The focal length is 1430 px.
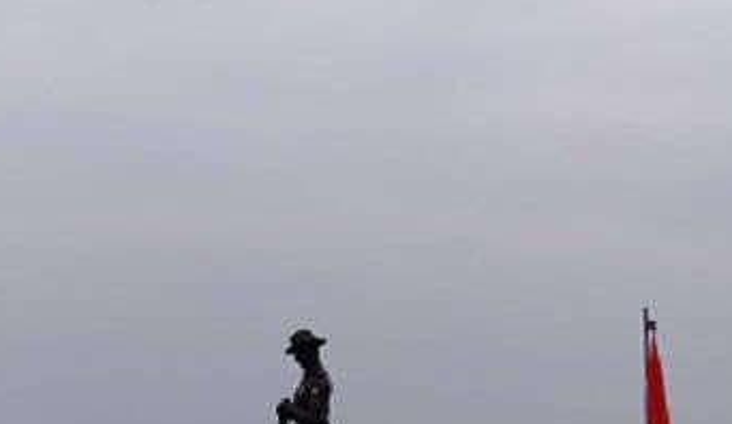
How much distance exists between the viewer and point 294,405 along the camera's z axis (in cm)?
1958

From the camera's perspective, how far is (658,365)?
12.1 meters

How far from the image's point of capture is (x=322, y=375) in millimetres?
19638

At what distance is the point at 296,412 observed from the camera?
1951cm
